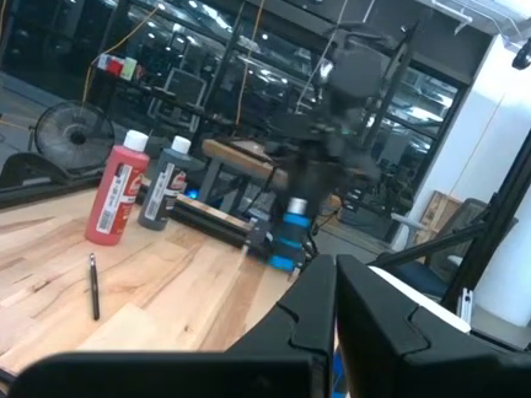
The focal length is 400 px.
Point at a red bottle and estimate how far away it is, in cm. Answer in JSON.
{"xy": [128, 161], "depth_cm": 53.5}
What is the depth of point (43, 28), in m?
4.033
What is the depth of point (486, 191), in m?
4.105
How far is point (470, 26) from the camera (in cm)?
404.8
